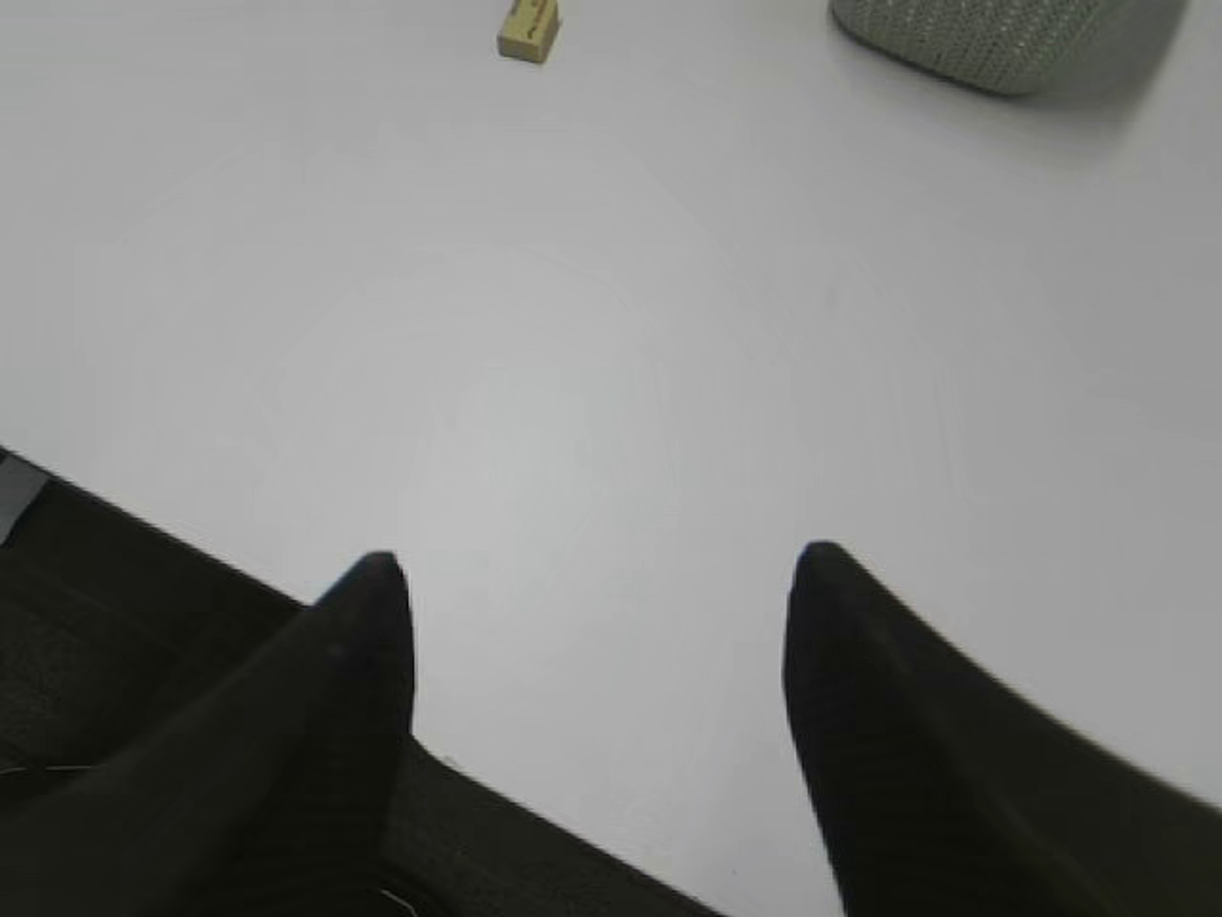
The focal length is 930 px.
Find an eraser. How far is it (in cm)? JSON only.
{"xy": [527, 39], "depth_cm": 43.6}
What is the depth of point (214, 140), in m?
0.420
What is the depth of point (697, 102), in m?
0.438
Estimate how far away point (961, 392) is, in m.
0.373
